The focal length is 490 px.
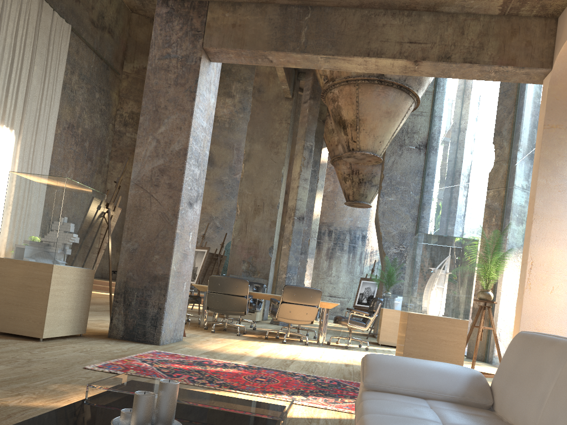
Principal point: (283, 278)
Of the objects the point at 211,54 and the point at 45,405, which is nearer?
the point at 45,405

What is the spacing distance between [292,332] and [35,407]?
5.31 metres

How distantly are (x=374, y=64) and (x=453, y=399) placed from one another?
13.9 ft

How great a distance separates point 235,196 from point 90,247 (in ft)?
124

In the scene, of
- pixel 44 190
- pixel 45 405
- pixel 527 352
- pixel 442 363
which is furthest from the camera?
pixel 44 190

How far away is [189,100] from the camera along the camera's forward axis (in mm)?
5377

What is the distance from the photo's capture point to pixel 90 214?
53.3 meters

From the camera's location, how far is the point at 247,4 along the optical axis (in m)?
5.34

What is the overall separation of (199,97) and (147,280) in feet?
7.04

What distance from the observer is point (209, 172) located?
19357 millimetres

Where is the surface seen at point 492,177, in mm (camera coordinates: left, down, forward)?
(-3934, -1900, 9159)

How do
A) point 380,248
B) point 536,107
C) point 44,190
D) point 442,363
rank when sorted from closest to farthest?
point 442,363
point 380,248
point 536,107
point 44,190

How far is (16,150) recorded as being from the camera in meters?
14.6

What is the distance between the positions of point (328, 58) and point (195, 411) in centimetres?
444

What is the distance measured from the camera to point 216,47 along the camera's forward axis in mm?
5360

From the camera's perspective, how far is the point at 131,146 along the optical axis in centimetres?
2053

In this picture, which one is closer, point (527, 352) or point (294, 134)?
point (527, 352)

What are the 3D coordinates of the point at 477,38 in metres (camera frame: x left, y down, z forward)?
(-1.99, -2.45, 4.98)

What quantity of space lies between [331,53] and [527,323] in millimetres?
3436

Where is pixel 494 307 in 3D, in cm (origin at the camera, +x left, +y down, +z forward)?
(-937, 132, 2158)

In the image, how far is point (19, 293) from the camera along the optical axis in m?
4.54

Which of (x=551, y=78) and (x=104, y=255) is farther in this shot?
(x=104, y=255)

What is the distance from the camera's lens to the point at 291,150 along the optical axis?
20115mm
